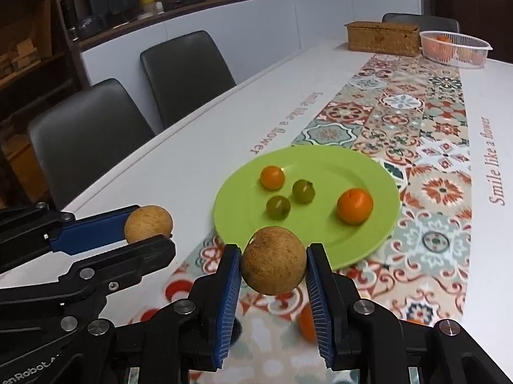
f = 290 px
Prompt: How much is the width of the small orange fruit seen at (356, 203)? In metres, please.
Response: About 0.040 m, judging by the image.

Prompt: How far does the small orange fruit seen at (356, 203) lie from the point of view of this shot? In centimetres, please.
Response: It's roughly 29.5 cm from the lens.

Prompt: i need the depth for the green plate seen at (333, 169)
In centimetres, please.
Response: About 39.0 cm.

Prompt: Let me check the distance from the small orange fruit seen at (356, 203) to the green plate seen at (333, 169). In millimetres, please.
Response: I get 103 mm.

